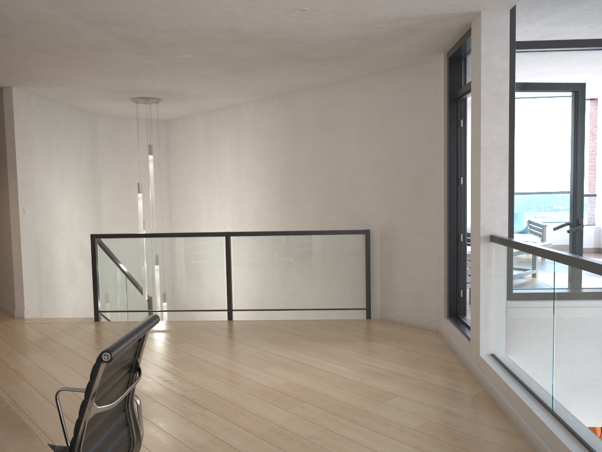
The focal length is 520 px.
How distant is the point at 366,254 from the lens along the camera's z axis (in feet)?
19.0

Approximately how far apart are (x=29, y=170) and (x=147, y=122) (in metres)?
2.83

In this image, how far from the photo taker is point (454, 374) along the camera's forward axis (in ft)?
13.3

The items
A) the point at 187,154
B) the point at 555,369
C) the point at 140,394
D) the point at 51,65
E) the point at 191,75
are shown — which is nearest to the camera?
the point at 555,369

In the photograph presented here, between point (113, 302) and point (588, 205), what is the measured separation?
487cm

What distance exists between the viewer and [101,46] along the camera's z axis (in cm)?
443

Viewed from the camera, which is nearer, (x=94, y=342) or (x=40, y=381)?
(x=40, y=381)

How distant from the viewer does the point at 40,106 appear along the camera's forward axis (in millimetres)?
6611

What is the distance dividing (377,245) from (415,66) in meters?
1.93

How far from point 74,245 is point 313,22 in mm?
5189

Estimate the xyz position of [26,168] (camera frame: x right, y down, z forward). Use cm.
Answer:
(-330, -70, 627)

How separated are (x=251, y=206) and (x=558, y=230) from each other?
4.40m

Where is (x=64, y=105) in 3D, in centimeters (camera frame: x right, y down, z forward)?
(-328, -167, 724)

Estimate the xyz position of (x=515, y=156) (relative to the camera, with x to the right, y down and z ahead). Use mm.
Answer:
(1624, -522, 3940)

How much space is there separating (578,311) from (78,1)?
347 cm

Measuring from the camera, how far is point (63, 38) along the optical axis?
13.7ft

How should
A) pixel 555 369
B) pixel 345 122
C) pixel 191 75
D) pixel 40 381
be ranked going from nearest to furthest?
pixel 555 369 → pixel 40 381 → pixel 191 75 → pixel 345 122

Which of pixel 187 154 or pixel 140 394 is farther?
pixel 187 154

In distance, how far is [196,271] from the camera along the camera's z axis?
5892 millimetres

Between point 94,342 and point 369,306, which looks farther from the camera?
point 369,306

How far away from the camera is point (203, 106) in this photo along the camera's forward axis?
7.65 meters

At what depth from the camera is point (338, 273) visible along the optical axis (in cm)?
583

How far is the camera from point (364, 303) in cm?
599
